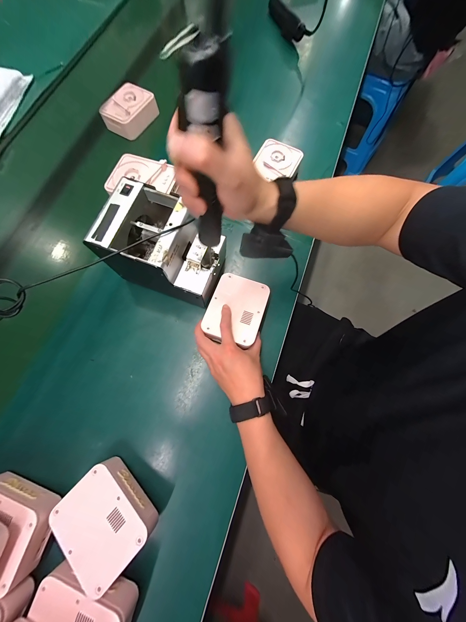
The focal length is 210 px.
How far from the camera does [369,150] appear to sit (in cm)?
128.9

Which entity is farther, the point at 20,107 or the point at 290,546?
the point at 20,107

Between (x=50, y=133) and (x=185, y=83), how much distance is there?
768mm

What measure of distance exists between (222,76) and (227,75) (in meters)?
0.019

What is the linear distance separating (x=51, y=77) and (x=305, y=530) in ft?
3.818

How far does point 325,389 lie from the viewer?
1.497 ft

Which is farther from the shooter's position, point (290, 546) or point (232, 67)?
point (232, 67)

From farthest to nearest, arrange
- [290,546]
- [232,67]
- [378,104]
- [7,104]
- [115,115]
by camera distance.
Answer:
1. [378,104]
2. [232,67]
3. [7,104]
4. [115,115]
5. [290,546]

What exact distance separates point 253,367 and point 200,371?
0.119m

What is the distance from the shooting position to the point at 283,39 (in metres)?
0.674

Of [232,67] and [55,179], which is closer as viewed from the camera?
[55,179]

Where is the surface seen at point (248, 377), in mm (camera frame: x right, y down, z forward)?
(24, 104, 333)

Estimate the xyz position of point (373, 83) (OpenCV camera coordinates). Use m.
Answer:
(0.690, -1.118, 1.051)

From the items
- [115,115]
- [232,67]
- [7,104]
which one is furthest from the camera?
[232,67]

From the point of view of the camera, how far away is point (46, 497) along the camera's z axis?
12.90 inches

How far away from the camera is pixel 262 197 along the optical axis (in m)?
0.239

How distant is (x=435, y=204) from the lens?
0.262 meters

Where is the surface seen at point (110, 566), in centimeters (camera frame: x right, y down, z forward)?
(-16.4, 34.2, 28.6)

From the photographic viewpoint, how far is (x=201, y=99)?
0.155 meters

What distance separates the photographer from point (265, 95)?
83.4cm

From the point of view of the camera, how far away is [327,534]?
279 millimetres

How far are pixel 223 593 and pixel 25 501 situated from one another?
97.4cm

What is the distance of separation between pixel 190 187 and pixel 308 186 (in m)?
0.154
